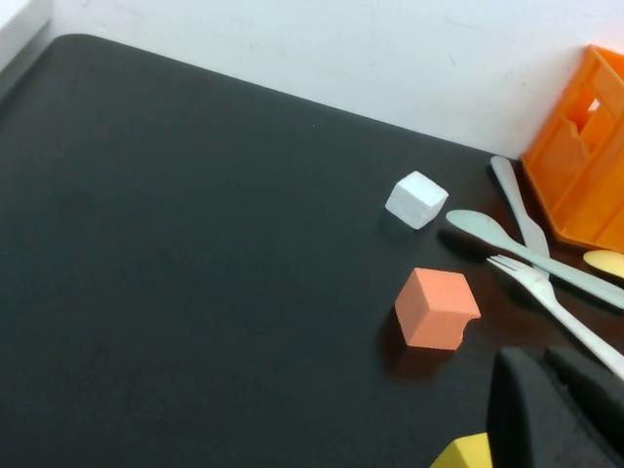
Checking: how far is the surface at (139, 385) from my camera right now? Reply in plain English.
From the viewpoint of this photo, the surface at (139, 385) is 0.304 m away.
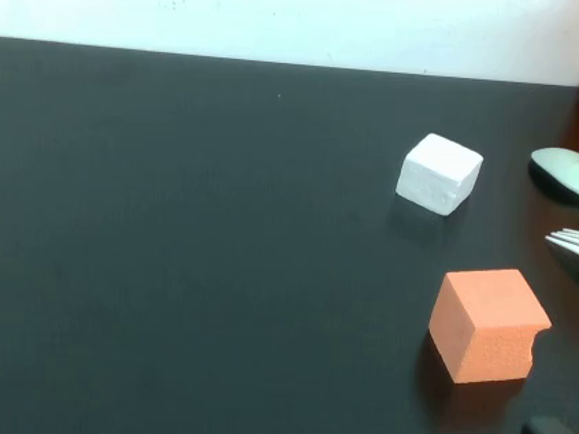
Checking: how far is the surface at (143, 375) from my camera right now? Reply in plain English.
From the viewpoint of this photo, the surface at (143, 375) is 0.357 m away.
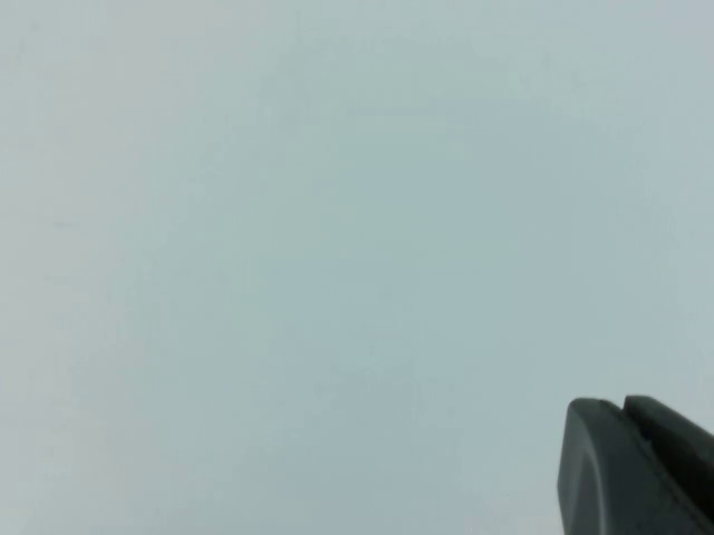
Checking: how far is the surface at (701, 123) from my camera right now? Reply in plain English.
From the viewpoint of this photo, the surface at (701, 123) is 0.329 m away.
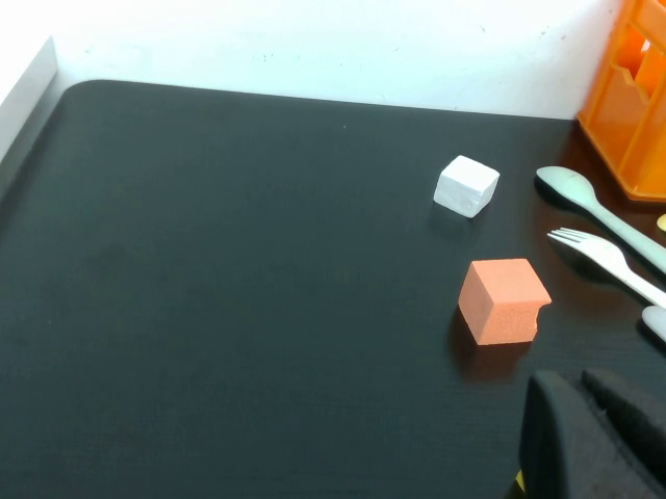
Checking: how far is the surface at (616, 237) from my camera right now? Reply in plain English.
From the viewpoint of this photo, the surface at (616, 237) is 0.480 m away.
